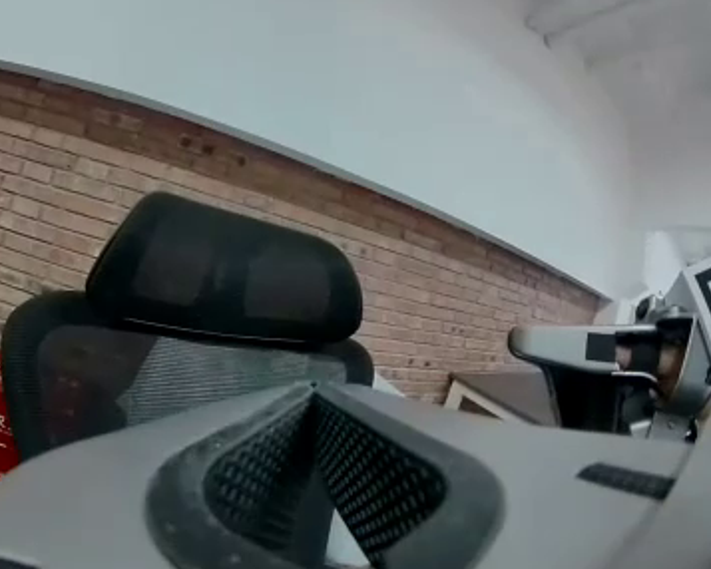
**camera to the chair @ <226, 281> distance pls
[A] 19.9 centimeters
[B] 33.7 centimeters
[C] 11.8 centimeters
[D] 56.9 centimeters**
B

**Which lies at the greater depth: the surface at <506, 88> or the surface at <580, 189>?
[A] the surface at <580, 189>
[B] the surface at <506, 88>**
A

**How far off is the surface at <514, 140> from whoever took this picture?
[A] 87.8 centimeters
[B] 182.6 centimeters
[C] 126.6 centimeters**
C

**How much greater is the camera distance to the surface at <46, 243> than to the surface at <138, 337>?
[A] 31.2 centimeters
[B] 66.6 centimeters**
A

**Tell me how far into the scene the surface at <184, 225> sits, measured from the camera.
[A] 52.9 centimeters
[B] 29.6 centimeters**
B

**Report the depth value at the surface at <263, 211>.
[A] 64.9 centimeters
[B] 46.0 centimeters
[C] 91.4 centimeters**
C

